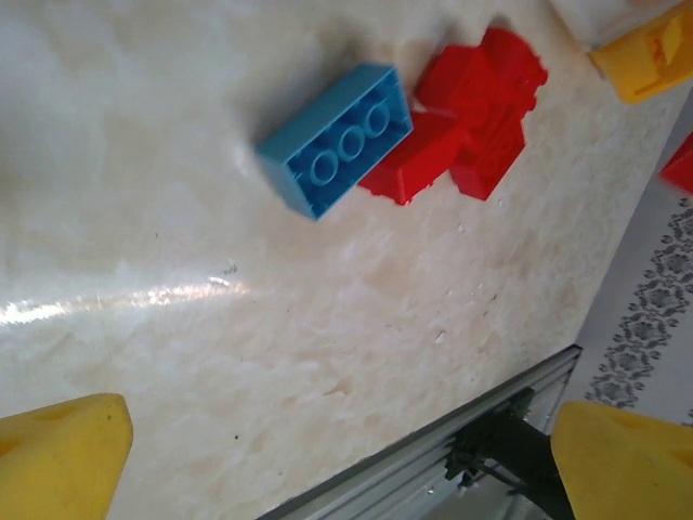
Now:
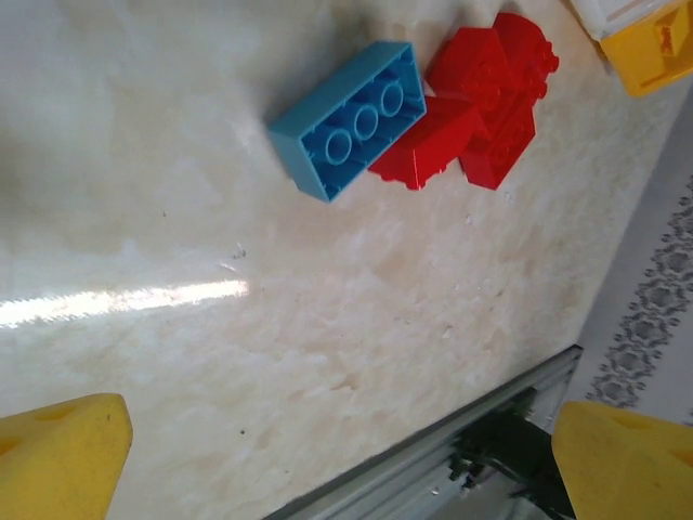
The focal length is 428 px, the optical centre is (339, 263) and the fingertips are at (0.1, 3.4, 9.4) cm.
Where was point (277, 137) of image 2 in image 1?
[265, 159]
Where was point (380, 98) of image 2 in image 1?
[366, 119]
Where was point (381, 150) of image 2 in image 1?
[368, 168]
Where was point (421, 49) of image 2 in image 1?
[409, 66]
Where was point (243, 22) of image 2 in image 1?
[230, 52]
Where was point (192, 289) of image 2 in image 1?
[184, 304]
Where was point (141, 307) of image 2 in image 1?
[135, 322]
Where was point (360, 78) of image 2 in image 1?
[345, 102]
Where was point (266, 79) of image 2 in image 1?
[254, 104]
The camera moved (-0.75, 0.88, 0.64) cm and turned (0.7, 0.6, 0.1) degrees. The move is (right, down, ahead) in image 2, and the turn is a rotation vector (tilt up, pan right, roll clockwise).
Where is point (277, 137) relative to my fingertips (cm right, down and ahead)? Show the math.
Match in image 1: (265, 159)
Lens distortion: small
Without the rotation = (265, 159) rotated by (-0.7, -0.6, -0.1) degrees = (260, 164)
Shift in y = 164 − 137 = 27 px
Pixels from centre = 164 − 263 = -99 px
Depth = (focal length × move down − pixels from centre × move ahead) / shift = (428 × 0.88 − (-99) × 0.64) / 27 = (376.64 − (-63.36)) / 27 = 440 / 27 = 16.3 cm
Right of the camera = (x − centre x) × depth / focal length = (277 − 339) × 16.3 / 428 = -2.4 cm
Down from the camera = (y − centre y) × depth / focal length = (137 − 263) × 16.3 / 428 = -4.8 cm
Offset = (right, down, depth) − fingertips = (-2.4, -4.8, 16.3) − (0.1, 3.4, 9.4) = (-2.5, -8.2, 6.9) cm
Between the fingers? no
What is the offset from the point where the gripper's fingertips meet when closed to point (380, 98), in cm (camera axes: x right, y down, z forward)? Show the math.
Match in image 1: (366, 119)
Lens distortion: small
Without the rotation = (366, 119) rotated by (-0.7, -0.6, -0.1) degrees = (361, 125)
Shift in y = 125 − 98 = 27 px
Pixels from centre = 125 − 263 = -138 px
Depth = (focal length × move down − pixels from centre × move ahead) / shift = (428 × 0.88 − (-138) × 0.64) / 27 = (376.64 − (-88.32)) / 27 = 464.96 / 27 = 17.2 cm
Right of the camera = (x − centre x) × depth / focal length = (380 − 339) × 17.2 / 428 = 1.6 cm
Down from the camera = (y − centre y) × depth / focal length = (98 − 263) × 17.2 / 428 = -6.6 cm
Offset = (right, down, depth) − fingertips = (1.6, -6.6, 17.2) − (0.1, 3.4, 9.4) = (1.5, -10.0, 7.8) cm
Between the fingers? no
